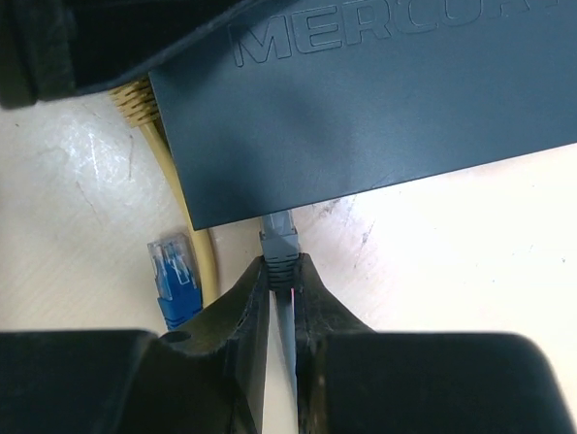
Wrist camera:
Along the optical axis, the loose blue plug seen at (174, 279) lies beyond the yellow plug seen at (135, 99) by 3.2 centimetres.
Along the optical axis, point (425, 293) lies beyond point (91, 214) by 2.2 centimetres.
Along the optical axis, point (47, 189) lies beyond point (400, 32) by 3.4 centimetres.
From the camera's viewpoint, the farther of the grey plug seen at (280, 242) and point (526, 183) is point (526, 183).
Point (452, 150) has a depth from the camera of 11.4 centimetres.
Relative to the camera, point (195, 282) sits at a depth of 14.8 centimetres.
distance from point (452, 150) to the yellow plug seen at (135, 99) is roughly 9.5 centimetres
